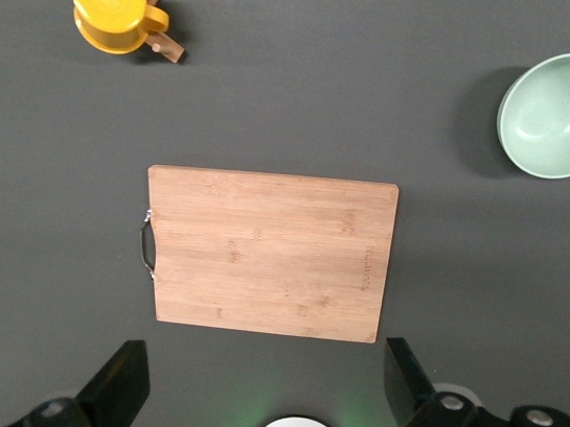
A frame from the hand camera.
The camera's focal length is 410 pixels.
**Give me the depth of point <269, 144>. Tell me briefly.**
Point <269, 144> sits about 53 centimetres away.

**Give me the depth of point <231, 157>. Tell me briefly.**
Point <231, 157> sits about 54 centimetres away.

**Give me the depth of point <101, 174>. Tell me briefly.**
Point <101, 174> sits about 56 centimetres away.

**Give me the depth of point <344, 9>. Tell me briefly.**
Point <344, 9> sits about 47 centimetres away.

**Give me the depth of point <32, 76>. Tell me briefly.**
Point <32, 76> sits about 53 centimetres away.

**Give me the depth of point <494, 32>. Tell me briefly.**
Point <494, 32> sits about 46 centimetres away.

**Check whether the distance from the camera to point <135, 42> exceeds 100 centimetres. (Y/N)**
N.

